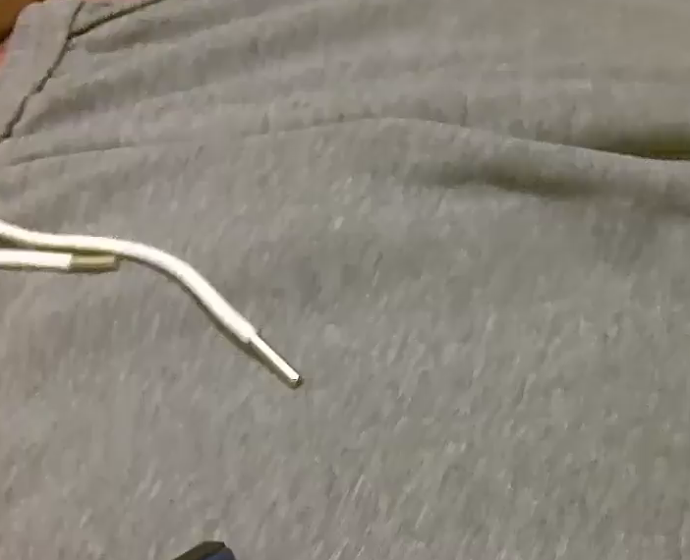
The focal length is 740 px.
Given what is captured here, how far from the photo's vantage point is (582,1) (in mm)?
366

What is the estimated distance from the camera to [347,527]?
20.1 centimetres

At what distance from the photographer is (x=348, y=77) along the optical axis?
366 mm

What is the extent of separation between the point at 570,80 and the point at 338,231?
14.0cm

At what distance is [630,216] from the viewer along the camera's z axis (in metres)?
0.275

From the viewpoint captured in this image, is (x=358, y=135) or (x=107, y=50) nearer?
(x=358, y=135)

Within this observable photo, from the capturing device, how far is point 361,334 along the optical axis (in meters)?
0.250

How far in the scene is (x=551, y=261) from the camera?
0.263m

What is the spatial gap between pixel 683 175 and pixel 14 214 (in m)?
0.295

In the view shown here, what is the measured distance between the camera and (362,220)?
285mm

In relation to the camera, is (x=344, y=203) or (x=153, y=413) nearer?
(x=153, y=413)

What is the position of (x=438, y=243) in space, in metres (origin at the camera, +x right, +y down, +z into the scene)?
(0.035, -0.014, 0.275)

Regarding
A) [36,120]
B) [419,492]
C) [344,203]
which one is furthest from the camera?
[36,120]

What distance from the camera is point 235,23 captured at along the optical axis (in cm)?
42.6

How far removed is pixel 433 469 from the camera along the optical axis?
0.690 feet

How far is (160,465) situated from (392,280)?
4.07 inches

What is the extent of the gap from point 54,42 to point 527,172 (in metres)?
0.330

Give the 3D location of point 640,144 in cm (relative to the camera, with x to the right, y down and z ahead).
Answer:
(12.7, -6.2, 30.2)

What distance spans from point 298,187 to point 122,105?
0.148 m

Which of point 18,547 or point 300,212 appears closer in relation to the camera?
point 18,547

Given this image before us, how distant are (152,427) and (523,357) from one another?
123 millimetres

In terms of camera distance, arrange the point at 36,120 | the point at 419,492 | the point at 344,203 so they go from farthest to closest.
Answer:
the point at 36,120, the point at 344,203, the point at 419,492

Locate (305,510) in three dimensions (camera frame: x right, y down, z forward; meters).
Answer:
(-0.013, 0.066, 0.206)
